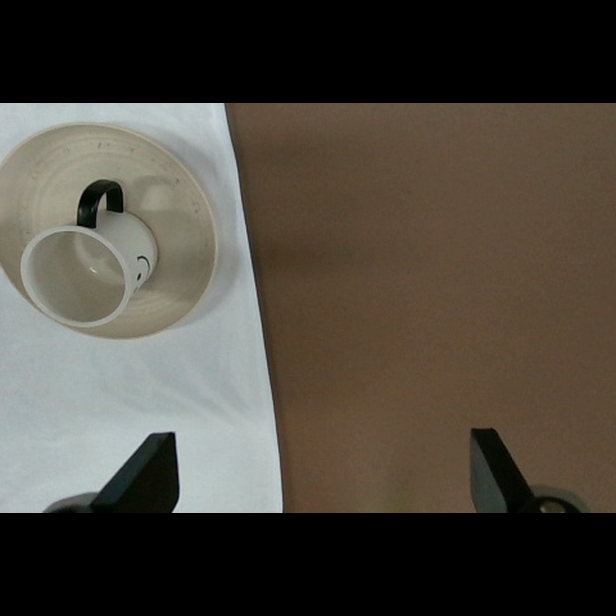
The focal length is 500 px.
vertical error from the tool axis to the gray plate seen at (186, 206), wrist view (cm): up by 7.3
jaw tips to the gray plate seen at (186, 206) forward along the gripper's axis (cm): 34.9
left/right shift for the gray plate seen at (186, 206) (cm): left by 15.8
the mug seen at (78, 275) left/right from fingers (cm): left by 27.1
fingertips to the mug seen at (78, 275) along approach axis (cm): 34.8
